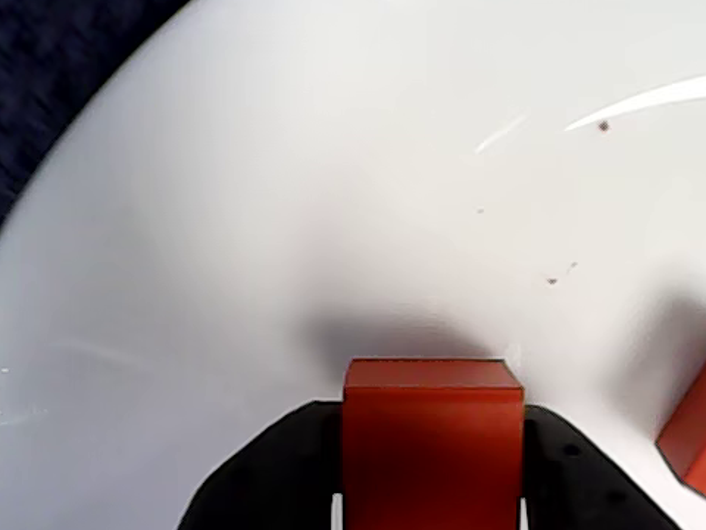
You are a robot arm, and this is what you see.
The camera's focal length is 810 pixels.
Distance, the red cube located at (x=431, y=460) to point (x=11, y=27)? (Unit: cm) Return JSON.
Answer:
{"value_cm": 8}
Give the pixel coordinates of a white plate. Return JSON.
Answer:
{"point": [241, 214]}
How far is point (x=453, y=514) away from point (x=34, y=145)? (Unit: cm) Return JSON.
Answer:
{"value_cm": 8}
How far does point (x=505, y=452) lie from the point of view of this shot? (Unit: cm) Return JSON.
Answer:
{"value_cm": 9}
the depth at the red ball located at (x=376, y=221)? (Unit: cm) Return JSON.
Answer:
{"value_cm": null}
